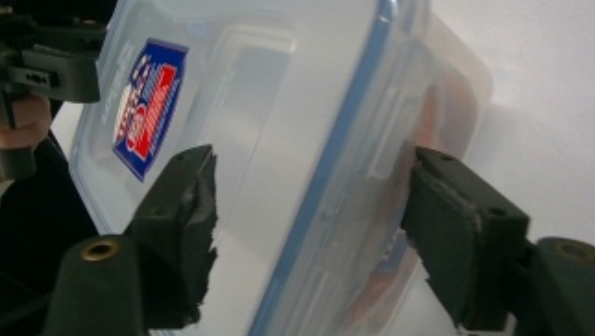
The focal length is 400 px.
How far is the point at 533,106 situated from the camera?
0.144 m

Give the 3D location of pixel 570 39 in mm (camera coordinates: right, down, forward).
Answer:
(95, -45, 143)

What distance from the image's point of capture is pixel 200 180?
83 mm

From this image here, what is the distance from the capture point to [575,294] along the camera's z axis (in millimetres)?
58

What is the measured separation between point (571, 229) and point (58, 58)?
22.3 cm

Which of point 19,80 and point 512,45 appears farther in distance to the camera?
point 19,80

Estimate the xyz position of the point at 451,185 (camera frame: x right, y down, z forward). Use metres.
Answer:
(0.030, 0.003, 0.080)

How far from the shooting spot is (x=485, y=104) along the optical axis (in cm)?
15.3

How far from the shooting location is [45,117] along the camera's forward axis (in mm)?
252

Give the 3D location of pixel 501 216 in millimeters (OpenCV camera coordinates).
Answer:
(34, 8, 68)

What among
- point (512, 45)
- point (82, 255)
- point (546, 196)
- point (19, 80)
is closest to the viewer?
point (82, 255)

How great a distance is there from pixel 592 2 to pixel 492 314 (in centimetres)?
12.7

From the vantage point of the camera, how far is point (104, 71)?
23.1 cm

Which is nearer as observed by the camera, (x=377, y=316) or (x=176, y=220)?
(x=176, y=220)

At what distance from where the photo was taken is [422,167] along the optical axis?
0.092m

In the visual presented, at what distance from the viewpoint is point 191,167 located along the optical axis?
85 millimetres

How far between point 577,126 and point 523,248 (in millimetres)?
87

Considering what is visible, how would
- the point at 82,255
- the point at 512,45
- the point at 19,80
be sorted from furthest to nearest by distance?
the point at 19,80 > the point at 512,45 > the point at 82,255

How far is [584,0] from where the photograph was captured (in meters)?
0.143

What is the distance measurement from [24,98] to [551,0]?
277 millimetres

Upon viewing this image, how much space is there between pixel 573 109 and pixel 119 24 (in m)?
0.230

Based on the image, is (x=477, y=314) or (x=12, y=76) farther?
(x=12, y=76)
